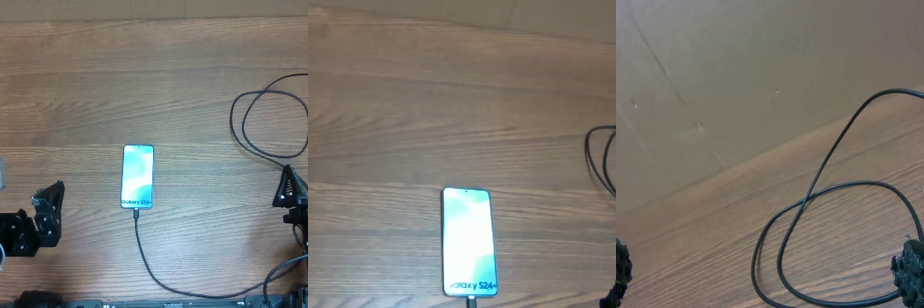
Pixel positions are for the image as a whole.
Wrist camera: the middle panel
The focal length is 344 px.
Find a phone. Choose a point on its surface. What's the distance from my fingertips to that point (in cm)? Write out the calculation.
Where the fingertips would meet: pixel (419, 300), depth ~ 9.5 cm
Phone: pixel (468, 242), depth ~ 49.2 cm
Forward = object depth - fingertip depth = 49.2 - 9.5 = 39.7 cm
Right of the fingertips ~ 6.7 cm
Down from the fingertips ~ 5.7 cm
Distance = sqrt(forward**2 + right**2 + down**2) = sqrt(39.7**2 + 6.7**2 + 5.7**2) = 40.7 cm
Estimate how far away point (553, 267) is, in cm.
50.4
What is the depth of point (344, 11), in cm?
66.2
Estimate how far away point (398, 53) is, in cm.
63.7
